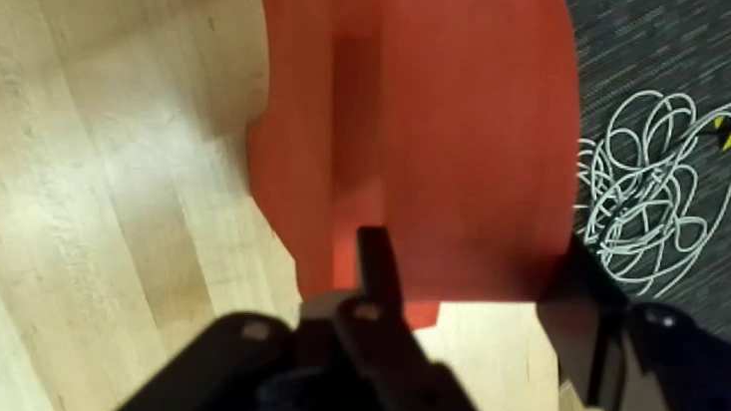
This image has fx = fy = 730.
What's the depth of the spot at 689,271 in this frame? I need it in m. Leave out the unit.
2.20
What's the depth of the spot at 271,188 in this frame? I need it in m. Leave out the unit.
0.28
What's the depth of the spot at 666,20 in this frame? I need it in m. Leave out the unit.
1.77
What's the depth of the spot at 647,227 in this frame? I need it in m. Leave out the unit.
2.04
